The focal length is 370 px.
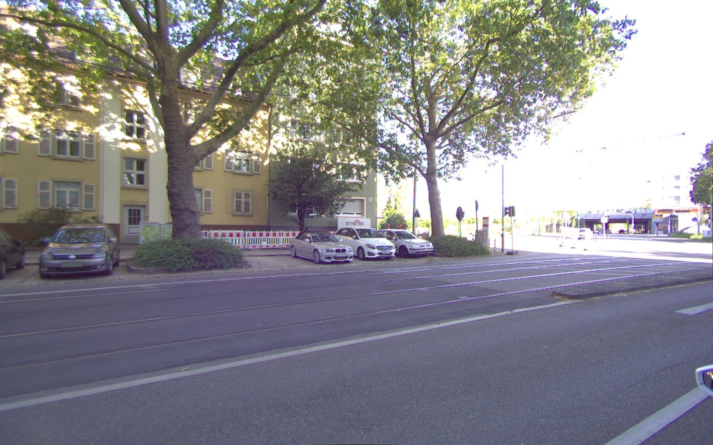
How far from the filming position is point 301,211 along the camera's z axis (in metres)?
25.8

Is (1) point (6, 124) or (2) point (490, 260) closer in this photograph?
(2) point (490, 260)

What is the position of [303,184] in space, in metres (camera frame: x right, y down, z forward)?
(-4.42, -3.09, 29.18)

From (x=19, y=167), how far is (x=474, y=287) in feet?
82.1

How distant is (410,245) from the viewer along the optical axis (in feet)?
62.2

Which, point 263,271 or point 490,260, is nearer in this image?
point 263,271

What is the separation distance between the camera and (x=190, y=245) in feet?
43.9

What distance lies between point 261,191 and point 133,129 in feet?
29.5

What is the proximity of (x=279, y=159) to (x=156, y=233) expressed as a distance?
13521 millimetres

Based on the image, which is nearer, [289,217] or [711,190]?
[289,217]

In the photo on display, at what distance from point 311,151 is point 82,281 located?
21.5 metres

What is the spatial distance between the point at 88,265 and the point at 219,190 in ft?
51.5

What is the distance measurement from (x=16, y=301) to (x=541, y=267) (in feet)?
45.8

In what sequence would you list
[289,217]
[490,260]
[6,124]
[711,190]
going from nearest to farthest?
[490,260] < [6,124] < [289,217] < [711,190]

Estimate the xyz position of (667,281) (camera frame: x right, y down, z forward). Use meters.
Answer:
(8.06, 1.42, 9.57)

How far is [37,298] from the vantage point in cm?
703

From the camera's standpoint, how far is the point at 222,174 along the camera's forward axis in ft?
86.0

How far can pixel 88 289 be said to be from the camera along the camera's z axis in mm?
8066

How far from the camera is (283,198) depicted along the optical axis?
25.6 meters

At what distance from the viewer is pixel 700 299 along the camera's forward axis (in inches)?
295

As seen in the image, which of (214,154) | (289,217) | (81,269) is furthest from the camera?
(289,217)

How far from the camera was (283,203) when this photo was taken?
24667mm

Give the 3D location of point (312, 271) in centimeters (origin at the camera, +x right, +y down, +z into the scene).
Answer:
(-147, 141, 1154)
